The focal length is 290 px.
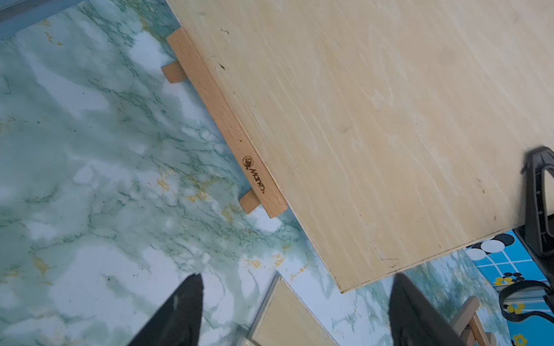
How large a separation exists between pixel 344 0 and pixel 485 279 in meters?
0.928

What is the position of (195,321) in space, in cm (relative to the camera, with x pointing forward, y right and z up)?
(10.2, -2.5, -4.3)

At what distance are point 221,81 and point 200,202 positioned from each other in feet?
0.376

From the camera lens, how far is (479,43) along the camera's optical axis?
0.209 m

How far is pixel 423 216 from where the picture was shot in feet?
0.900

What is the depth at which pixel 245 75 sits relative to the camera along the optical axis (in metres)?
0.271

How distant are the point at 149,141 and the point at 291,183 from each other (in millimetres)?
143

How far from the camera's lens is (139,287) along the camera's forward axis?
0.246 m

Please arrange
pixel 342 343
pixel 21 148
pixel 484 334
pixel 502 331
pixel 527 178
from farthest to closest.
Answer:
pixel 502 331, pixel 484 334, pixel 342 343, pixel 527 178, pixel 21 148

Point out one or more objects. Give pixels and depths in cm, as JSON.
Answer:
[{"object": "small easel", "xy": [221, 119], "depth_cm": 29.6}]

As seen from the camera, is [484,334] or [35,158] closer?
[35,158]

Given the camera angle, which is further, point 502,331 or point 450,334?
point 502,331

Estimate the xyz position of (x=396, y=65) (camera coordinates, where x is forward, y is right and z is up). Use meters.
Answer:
(0.230, 0.101, 0.085)

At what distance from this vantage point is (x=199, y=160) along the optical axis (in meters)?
0.311

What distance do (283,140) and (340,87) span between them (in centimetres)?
7.4

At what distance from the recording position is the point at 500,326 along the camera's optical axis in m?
0.807

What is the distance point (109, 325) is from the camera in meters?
0.227

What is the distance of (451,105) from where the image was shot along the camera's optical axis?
0.232 metres
